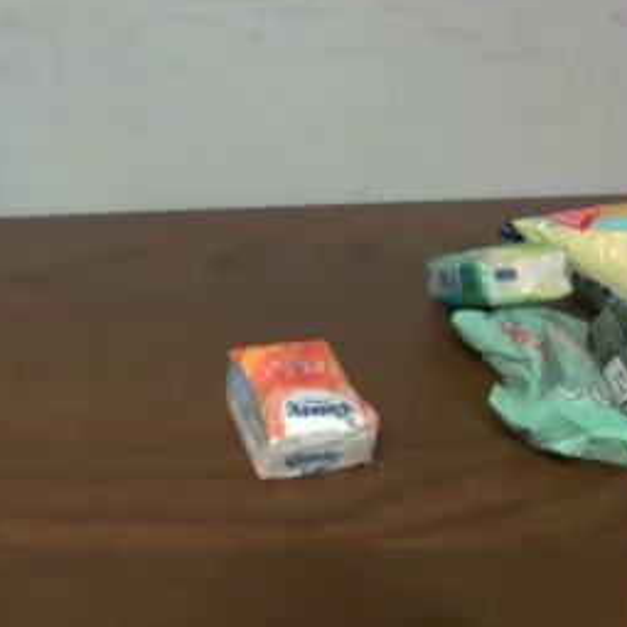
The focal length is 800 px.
After rotating the picture half a turn, is the small packet at (x=306, y=419) on the right or left of the teal packet at (x=552, y=402)?
Answer: right
If the wrist camera rolled 180 degrees about its lens axis, on which side of the small packet at (x=306, y=419) would the teal packet at (x=552, y=402) appear, right or left?
Answer: left
